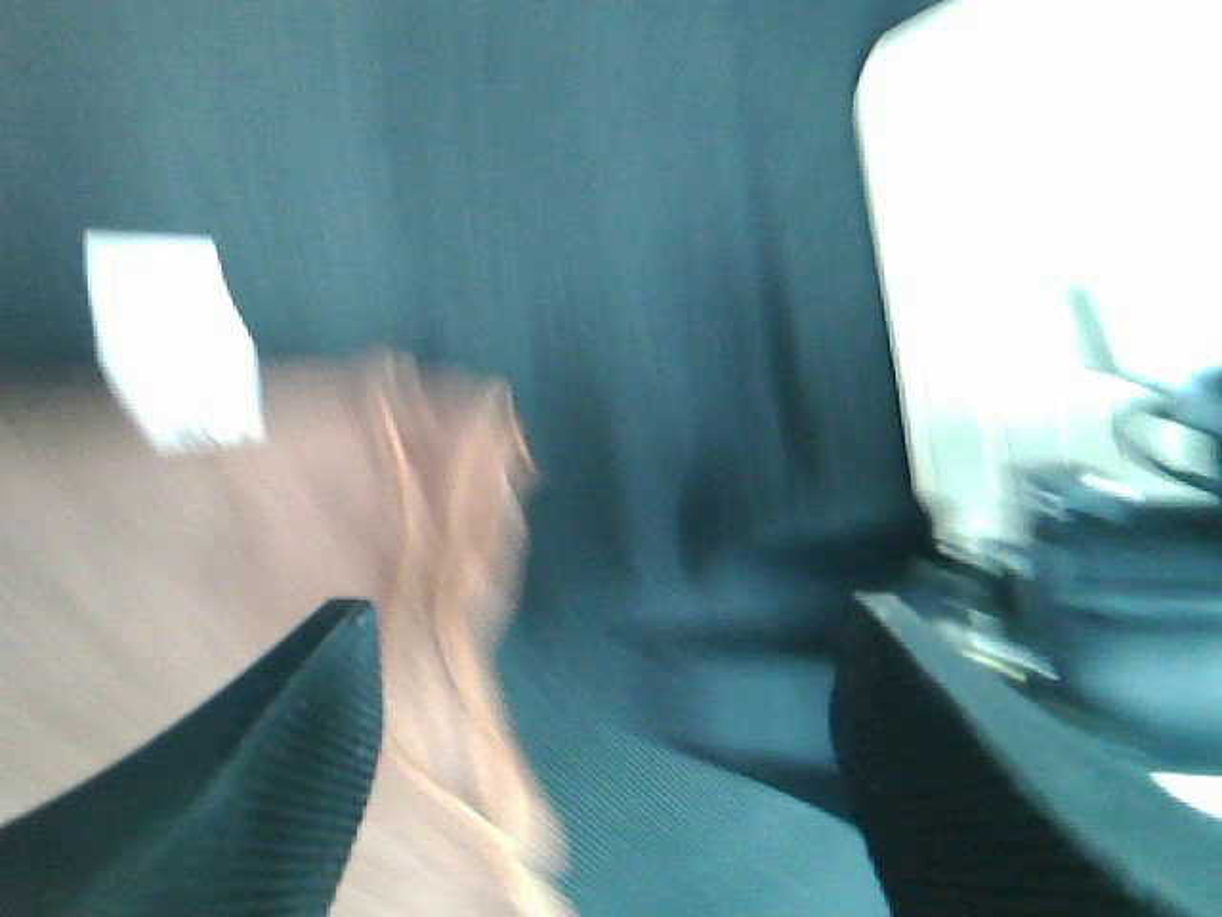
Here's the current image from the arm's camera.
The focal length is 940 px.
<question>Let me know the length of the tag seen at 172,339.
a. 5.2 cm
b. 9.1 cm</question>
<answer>a.</answer>
